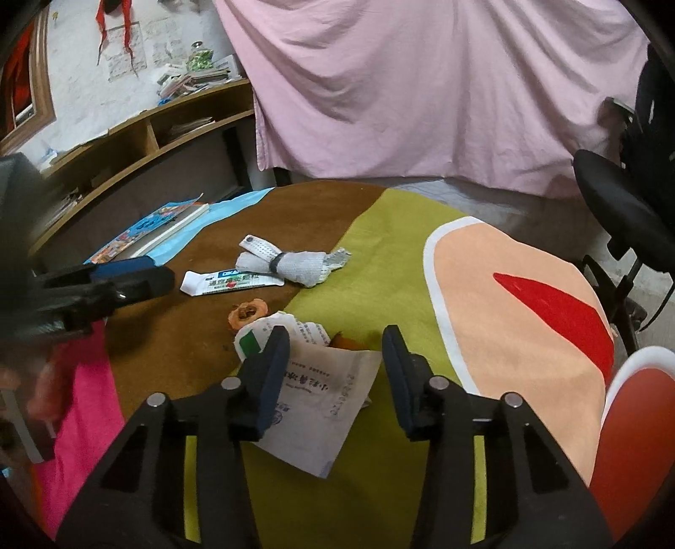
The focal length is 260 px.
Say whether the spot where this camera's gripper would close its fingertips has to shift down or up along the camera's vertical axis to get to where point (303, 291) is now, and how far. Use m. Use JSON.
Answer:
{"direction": "up", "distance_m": 0.022}

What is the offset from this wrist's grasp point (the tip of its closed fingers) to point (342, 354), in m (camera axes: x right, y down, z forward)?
(0.003, 0.003, -0.013)

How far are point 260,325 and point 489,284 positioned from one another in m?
0.137

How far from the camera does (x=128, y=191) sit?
820 millimetres

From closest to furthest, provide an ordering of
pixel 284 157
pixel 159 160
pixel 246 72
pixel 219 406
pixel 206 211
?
pixel 219 406 → pixel 206 211 → pixel 159 160 → pixel 246 72 → pixel 284 157

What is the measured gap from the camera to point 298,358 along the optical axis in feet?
0.380

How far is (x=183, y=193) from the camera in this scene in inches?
42.39

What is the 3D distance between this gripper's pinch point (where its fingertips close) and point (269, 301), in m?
0.058

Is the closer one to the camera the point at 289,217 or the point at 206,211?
the point at 289,217

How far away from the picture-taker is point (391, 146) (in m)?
0.850

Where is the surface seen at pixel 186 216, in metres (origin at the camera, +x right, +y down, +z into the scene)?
(-0.208, -0.074, 0.320)

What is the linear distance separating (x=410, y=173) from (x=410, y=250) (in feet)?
2.761

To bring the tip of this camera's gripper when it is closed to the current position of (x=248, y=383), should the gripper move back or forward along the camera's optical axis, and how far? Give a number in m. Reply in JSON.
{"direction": "back", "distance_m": 0.051}

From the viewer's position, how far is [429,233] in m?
0.180

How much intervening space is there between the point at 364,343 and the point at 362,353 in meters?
0.016

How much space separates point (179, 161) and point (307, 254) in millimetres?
1211

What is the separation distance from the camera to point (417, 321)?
133 millimetres

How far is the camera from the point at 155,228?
29.9cm

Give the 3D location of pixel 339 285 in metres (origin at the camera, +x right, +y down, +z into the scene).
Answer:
(0.004, 0.010, 0.162)

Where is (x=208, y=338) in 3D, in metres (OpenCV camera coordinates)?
(-0.078, 0.044, 0.145)

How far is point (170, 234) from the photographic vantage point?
0.298 m

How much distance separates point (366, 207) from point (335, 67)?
79.9 centimetres

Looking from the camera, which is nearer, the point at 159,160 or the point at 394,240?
the point at 394,240

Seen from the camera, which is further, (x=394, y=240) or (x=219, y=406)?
(x=394, y=240)

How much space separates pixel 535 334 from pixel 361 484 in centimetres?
11.8

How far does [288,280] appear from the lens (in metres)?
0.176

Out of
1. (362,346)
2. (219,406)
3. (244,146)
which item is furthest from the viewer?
(244,146)
